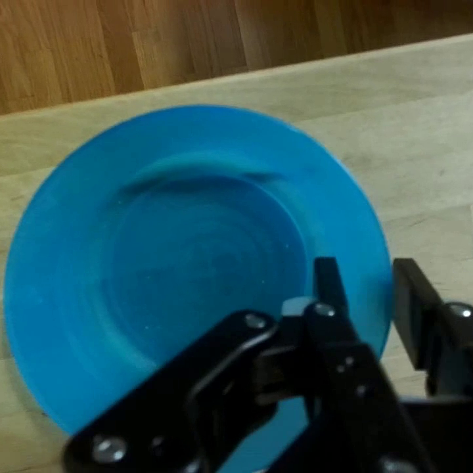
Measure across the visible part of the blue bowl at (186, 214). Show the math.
Real size ≈ 11.9 cm
Edge pixels: (3, 300), (369, 206)
Size in pixels = √((369 - 3)² + (300 - 206)²) = 378 px
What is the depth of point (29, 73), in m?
1.022
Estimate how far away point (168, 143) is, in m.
0.162
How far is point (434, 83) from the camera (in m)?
0.196
